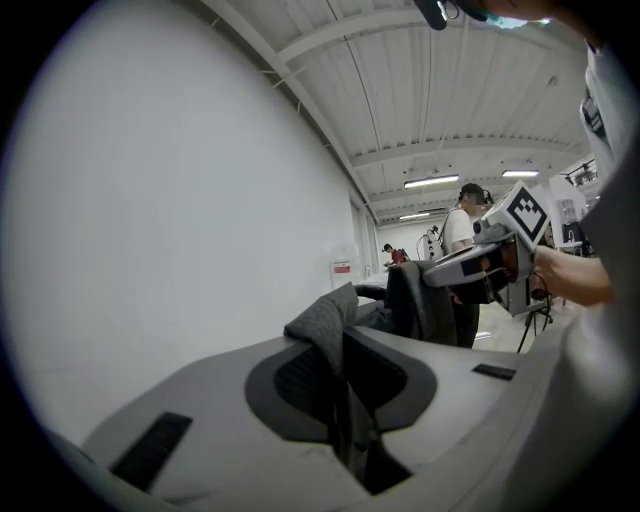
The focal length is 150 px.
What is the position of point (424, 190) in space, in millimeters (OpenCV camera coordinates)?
(2136, -1338, 2704)

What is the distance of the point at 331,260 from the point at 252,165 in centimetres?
103.8

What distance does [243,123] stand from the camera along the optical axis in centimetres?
64.1

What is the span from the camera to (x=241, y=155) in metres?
0.65

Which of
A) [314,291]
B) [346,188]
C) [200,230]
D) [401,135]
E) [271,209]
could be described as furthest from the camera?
[346,188]

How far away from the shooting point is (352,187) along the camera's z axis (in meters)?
2.77

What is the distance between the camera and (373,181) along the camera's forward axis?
2.69 m

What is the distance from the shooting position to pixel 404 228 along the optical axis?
3744 millimetres

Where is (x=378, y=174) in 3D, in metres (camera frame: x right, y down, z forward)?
(0.997, -1.434, 2.456)

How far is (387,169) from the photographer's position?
232.3 centimetres

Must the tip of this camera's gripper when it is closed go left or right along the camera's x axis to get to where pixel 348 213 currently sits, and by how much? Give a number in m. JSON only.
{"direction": "right", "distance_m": 0.374}

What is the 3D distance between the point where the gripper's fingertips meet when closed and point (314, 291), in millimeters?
1094

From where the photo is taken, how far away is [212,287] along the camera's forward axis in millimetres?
495

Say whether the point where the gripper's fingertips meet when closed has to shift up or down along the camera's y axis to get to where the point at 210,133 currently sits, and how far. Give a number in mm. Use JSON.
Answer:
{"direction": "up", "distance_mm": 594}

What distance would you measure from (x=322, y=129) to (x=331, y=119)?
0.730 feet

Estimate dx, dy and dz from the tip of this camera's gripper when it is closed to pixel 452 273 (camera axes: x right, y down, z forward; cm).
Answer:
(13.5, -3.1, 2.7)

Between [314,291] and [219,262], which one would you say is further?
[314,291]

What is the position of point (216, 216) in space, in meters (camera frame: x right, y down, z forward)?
(-0.439, -0.153, 0.536)

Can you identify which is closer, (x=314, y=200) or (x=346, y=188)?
(x=314, y=200)

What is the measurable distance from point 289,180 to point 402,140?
187.8cm

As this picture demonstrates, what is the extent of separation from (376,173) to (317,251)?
2.08 meters

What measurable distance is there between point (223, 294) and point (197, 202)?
0.38 m

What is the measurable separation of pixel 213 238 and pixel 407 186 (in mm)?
2907

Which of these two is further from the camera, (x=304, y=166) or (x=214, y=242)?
(x=304, y=166)

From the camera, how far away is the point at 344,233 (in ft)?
6.32

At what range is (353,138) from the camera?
5.627ft

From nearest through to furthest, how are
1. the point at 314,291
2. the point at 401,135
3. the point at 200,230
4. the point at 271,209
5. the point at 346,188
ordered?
the point at 200,230 < the point at 271,209 < the point at 314,291 < the point at 401,135 < the point at 346,188
